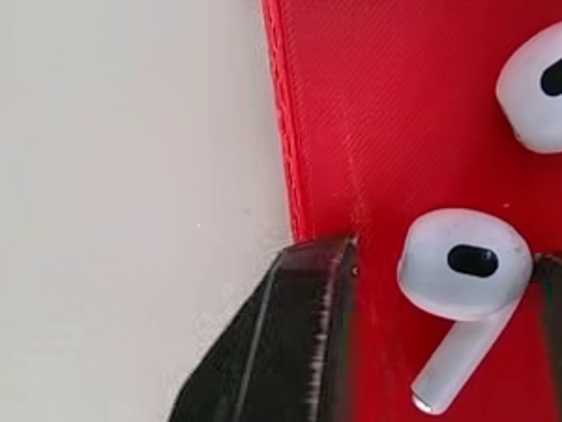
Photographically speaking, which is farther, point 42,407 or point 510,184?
point 42,407

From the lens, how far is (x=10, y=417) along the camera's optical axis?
0.128 metres

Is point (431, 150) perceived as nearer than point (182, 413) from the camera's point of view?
No

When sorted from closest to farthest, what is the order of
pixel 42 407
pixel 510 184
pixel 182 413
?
pixel 182 413, pixel 510 184, pixel 42 407

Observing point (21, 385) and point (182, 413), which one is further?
point (21, 385)

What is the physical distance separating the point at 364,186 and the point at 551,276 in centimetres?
3.0

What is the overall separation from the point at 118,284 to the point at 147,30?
3.9 centimetres

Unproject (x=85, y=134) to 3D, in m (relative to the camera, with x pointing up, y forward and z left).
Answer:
(0.011, 0.116, 0.029)

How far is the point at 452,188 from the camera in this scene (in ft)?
0.346

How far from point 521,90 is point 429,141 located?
1.7cm

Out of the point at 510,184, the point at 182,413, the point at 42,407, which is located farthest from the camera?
the point at 42,407

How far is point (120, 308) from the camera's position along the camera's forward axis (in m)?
0.121

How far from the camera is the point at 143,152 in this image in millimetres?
115

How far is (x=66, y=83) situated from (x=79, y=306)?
3.5cm

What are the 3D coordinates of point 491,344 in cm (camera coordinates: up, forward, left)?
(-1.9, 10.5, -3.1)

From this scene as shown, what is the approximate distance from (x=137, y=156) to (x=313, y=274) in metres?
0.044

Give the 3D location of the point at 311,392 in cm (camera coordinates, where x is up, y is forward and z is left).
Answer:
(-1.6, 6.4, -0.3)

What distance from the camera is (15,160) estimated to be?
0.389ft

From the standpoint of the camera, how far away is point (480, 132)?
0.338ft

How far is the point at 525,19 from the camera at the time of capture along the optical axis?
0.322ft

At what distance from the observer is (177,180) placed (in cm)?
11.5

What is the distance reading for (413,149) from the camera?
10.5 cm
